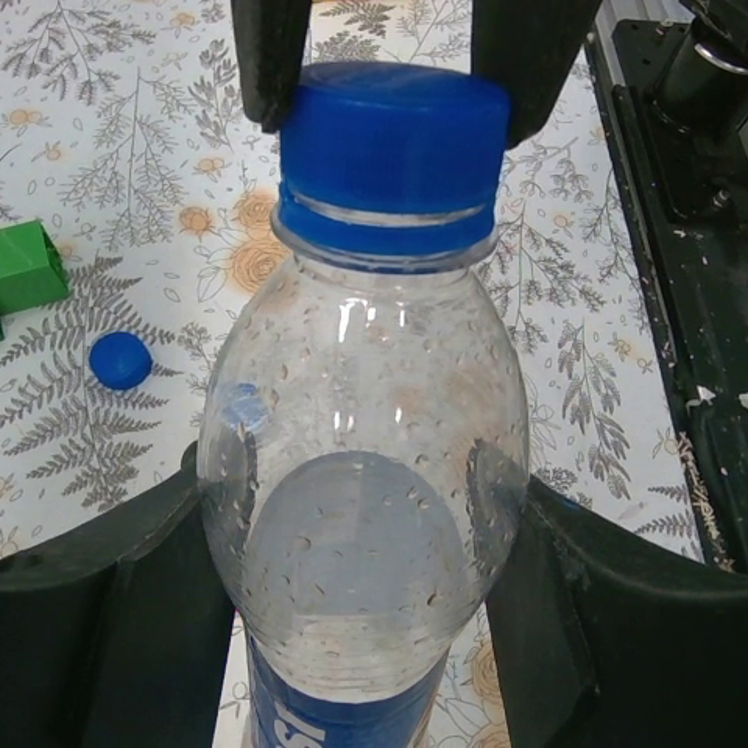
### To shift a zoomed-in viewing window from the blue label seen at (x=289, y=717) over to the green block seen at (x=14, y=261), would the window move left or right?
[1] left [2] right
1

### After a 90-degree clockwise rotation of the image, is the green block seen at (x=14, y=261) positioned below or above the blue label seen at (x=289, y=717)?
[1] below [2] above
2

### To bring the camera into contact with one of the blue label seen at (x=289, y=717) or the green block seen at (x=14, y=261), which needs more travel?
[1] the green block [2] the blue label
1

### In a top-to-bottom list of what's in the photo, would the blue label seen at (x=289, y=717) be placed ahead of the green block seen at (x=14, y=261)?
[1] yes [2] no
2

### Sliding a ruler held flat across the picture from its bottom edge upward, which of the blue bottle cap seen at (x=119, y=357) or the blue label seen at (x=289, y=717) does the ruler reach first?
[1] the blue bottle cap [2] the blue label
2

